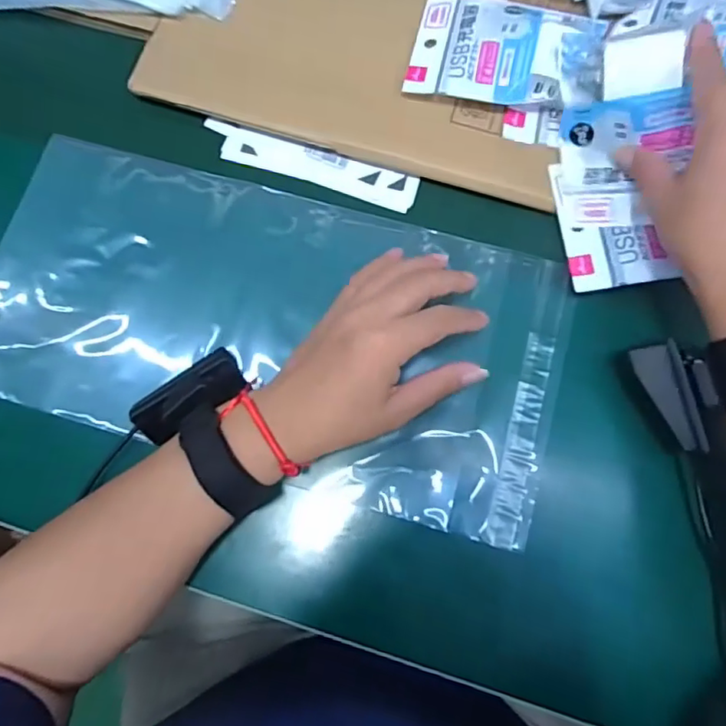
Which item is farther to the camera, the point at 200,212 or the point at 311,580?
the point at 200,212

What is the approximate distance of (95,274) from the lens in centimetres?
40.3

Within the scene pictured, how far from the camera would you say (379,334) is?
317 millimetres

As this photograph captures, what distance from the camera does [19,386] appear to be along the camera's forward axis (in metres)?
0.391

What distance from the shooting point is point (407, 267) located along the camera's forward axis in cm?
35.4

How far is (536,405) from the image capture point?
0.386 m

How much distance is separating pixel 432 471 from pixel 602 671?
0.499 ft

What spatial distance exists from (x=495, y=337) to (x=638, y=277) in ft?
0.327

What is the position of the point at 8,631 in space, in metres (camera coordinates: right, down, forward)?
(-0.185, 0.138, 0.302)

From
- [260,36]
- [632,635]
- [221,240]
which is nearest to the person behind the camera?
[632,635]

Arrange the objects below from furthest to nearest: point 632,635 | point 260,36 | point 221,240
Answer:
1. point 260,36
2. point 221,240
3. point 632,635

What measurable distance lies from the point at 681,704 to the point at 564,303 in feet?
0.816

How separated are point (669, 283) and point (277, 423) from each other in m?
0.268

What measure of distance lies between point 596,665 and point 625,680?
1.7cm

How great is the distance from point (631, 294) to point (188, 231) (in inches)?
12.38

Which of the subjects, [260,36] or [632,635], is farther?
[260,36]

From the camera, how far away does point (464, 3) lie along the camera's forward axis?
16.66 inches

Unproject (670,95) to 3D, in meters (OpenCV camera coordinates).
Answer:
(0.196, -0.172, 0.359)

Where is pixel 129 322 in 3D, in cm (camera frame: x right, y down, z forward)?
(-16.7, -3.0, 40.4)

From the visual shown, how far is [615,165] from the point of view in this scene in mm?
388

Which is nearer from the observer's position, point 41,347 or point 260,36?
point 41,347

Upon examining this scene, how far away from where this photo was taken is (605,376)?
0.387m

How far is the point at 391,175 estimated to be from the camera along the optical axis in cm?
42.0
